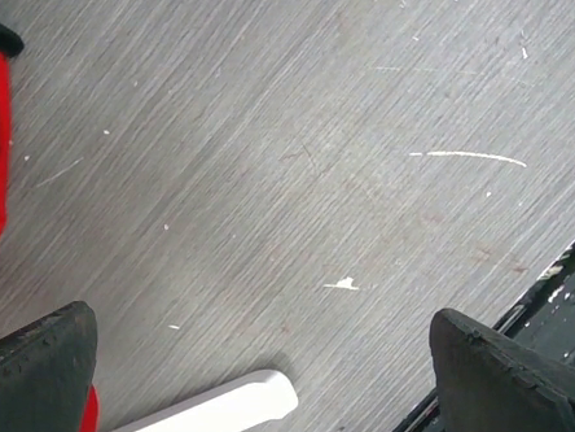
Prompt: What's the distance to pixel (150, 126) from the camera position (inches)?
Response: 14.6 inches

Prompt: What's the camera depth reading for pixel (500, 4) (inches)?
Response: 14.6 inches

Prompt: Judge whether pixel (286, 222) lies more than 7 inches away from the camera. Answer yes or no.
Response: yes

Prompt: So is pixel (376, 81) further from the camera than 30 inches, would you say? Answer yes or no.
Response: no

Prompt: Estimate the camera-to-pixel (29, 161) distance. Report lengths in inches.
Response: 14.5 inches

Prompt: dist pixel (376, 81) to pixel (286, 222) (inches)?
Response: 4.3 inches

